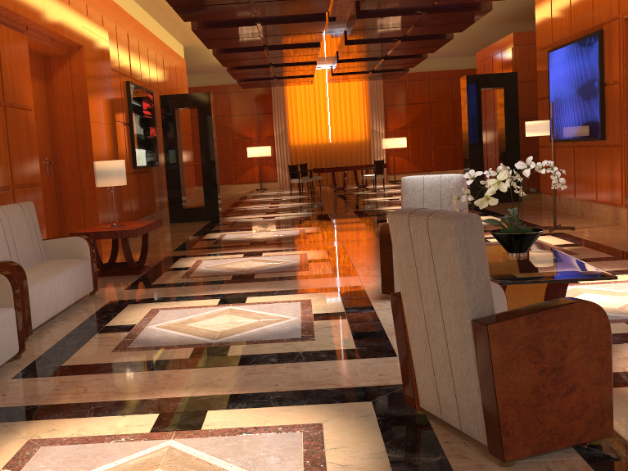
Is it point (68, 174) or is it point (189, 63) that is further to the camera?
point (189, 63)

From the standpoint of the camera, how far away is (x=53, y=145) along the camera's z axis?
30.1 feet

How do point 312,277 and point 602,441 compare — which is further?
point 312,277

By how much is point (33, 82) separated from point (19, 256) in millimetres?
3460

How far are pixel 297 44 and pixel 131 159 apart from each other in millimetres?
4443

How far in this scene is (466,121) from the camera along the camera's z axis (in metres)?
14.2

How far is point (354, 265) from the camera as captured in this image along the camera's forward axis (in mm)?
7696

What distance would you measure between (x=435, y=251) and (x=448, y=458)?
0.81m

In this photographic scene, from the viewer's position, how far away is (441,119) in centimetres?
2556

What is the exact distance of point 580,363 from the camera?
2.80 metres

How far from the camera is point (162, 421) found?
343cm

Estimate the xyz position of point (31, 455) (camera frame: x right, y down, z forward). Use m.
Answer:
(-1.22, 0.95, 3.11)

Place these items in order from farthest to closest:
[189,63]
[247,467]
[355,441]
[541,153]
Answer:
1. [189,63]
2. [541,153]
3. [355,441]
4. [247,467]

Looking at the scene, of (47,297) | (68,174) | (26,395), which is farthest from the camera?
(68,174)

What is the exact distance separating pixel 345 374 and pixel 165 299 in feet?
9.43

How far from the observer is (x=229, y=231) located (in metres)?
12.0

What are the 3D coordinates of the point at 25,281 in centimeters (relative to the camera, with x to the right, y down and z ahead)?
(-206, 33, 511)

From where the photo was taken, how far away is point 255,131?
83.6 feet

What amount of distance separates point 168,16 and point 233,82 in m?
10.5

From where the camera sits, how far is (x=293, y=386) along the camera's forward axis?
3849 mm

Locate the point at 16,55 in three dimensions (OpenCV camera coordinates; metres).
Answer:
(-3.00, -1.82, 7.21)

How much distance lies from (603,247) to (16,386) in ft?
20.3
